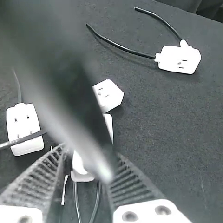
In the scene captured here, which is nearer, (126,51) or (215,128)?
(215,128)

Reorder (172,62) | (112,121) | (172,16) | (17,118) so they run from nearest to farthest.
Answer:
(17,118) < (112,121) < (172,62) < (172,16)

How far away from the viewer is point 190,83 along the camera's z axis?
269mm

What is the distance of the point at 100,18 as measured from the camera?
314mm

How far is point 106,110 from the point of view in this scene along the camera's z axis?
0.742 ft

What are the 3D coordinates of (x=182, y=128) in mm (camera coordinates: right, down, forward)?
(76, 18, 234)

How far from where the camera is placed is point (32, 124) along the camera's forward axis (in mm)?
193

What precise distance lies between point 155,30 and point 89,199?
250 millimetres

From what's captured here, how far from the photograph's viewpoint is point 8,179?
0.604ft

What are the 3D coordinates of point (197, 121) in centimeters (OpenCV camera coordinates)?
(9.4, 1.1, 24.1)

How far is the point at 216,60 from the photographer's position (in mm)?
296

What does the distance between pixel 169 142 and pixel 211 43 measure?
0.178 meters

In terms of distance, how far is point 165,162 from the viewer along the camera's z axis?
21.2 cm

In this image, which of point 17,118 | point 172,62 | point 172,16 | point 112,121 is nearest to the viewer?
point 17,118

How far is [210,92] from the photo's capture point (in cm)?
26.5

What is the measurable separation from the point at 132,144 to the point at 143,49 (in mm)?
141

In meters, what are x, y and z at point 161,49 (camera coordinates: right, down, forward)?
(0.067, -0.084, 0.294)

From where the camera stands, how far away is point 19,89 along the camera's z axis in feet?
0.767

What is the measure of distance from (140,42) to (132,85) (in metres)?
0.078

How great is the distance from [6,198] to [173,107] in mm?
205

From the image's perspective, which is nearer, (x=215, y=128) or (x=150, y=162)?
(x=150, y=162)

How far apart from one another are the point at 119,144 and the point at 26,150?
0.294 feet

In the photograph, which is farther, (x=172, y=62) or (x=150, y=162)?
(x=172, y=62)
